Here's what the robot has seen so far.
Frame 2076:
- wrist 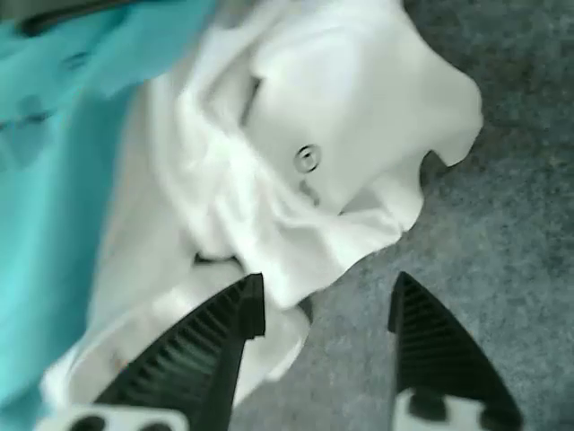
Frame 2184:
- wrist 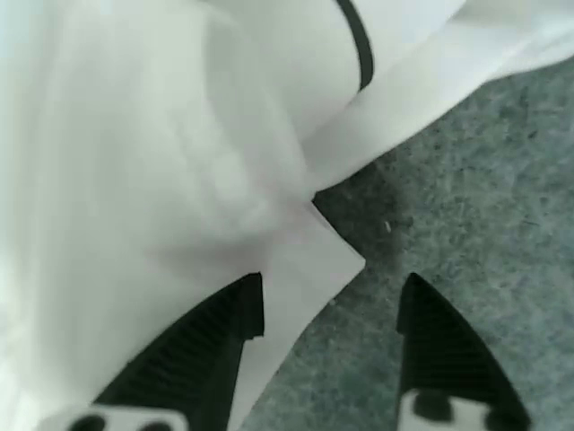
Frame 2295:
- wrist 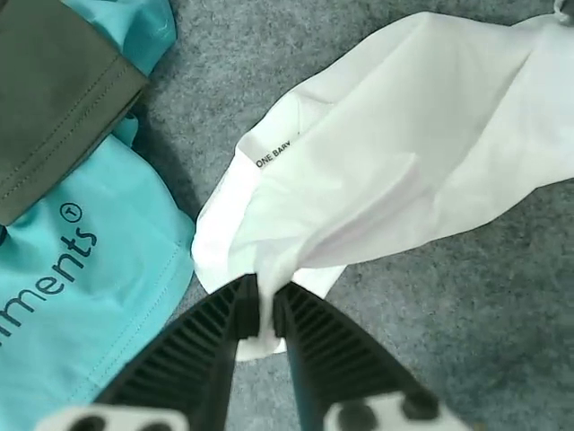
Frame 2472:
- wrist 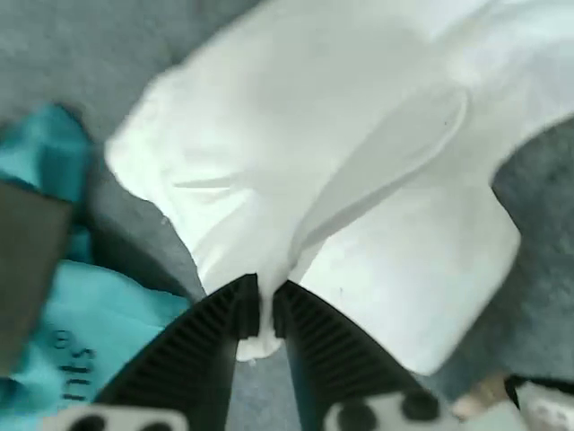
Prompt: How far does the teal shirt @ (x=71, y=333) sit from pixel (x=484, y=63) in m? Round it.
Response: 0.27

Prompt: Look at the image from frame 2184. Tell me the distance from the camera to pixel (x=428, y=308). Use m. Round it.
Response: 0.13

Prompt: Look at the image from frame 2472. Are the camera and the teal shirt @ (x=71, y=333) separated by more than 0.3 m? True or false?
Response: false

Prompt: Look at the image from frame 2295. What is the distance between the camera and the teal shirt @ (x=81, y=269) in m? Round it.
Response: 0.21

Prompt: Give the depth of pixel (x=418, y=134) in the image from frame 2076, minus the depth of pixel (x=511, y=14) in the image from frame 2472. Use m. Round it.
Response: -0.04

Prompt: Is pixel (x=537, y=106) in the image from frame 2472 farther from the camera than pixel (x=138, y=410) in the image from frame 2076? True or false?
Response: true

